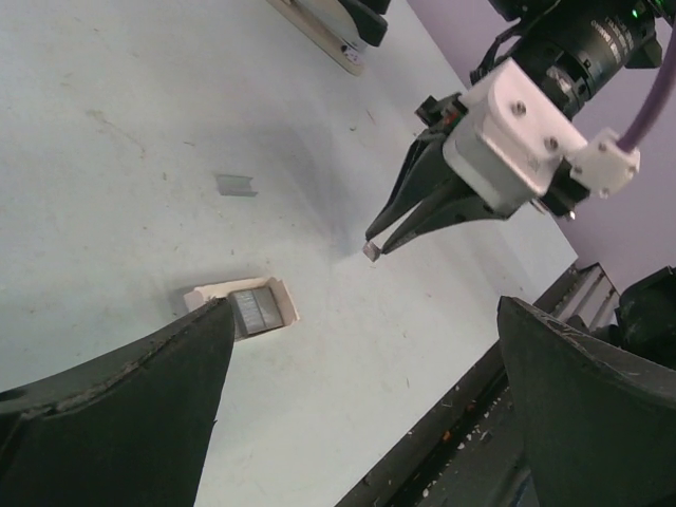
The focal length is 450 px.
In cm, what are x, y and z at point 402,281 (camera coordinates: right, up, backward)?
(5.6, -2.4, -38.4)

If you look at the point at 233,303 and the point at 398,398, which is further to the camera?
the point at 398,398

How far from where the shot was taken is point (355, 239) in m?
0.373

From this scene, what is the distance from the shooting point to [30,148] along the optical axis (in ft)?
0.812

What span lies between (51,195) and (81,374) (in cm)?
18.9

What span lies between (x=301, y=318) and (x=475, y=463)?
171mm

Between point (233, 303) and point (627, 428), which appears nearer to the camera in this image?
point (627, 428)

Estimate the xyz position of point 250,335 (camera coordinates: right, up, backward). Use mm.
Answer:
(-50, -47, -266)

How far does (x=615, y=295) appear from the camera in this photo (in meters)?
0.691

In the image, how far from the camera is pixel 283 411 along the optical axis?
0.853ft

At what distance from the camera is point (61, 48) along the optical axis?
291 millimetres

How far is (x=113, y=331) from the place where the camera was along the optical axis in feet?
0.746

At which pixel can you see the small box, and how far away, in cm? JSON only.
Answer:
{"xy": [247, 308], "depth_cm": 27.3}

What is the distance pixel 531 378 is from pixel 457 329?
0.954ft

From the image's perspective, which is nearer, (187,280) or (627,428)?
(627,428)

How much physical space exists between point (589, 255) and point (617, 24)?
560mm

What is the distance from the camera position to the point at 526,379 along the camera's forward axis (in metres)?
0.119

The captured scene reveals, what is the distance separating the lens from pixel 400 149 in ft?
1.627
